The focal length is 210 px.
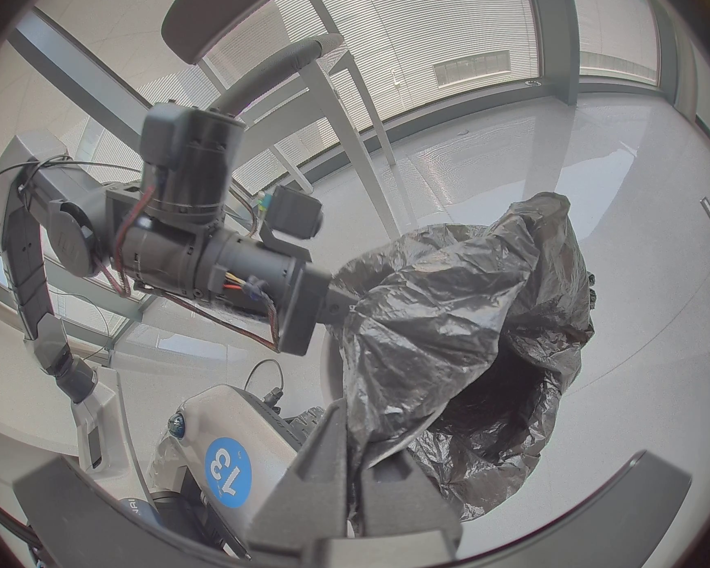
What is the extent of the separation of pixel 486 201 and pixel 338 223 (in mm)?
420

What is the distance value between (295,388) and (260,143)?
0.515 meters

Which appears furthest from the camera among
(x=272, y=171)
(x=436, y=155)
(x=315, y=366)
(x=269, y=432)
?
(x=272, y=171)

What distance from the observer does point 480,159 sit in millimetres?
519

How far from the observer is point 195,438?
0.734 feet

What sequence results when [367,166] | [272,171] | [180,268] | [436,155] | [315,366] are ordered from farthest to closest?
1. [272,171]
2. [436,155]
3. [315,366]
4. [367,166]
5. [180,268]

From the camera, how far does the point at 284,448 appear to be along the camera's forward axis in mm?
210

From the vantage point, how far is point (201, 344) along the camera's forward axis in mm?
710

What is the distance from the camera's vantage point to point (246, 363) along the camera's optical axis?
1.888 feet

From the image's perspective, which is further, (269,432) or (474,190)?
(474,190)

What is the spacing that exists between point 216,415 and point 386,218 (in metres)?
0.450

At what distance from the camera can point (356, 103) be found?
62.8cm

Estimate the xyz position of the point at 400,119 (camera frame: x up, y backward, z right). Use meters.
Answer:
(0.619, -0.665, 0.172)

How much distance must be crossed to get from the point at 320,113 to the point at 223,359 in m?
0.751

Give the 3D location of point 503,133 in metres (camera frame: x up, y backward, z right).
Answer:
(0.498, -0.519, 0.492)

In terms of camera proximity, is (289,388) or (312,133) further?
(312,133)

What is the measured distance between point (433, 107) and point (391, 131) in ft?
0.637

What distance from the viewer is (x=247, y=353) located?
0.591 metres

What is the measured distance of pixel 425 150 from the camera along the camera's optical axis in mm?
625

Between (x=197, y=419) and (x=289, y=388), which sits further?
(x=289, y=388)

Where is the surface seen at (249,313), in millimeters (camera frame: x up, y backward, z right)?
(-19, -126, -69)

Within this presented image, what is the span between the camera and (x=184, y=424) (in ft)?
0.787

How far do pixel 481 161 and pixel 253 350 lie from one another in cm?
88.7
